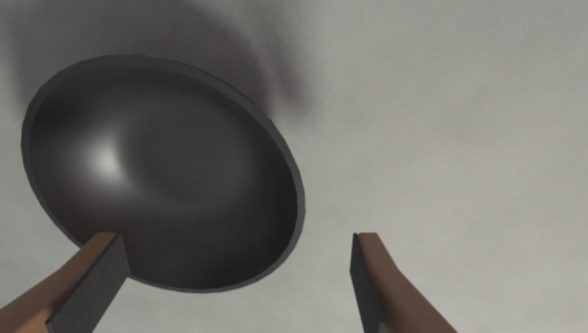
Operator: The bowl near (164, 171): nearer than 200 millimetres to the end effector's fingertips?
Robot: yes
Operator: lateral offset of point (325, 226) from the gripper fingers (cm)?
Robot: 3.5 centimetres to the right
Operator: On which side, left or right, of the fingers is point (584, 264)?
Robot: right
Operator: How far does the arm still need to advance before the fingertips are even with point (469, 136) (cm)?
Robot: 4.1 centimetres
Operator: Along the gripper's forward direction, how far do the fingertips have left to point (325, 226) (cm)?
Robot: 5.4 centimetres
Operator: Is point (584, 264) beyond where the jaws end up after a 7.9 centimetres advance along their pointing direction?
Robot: no
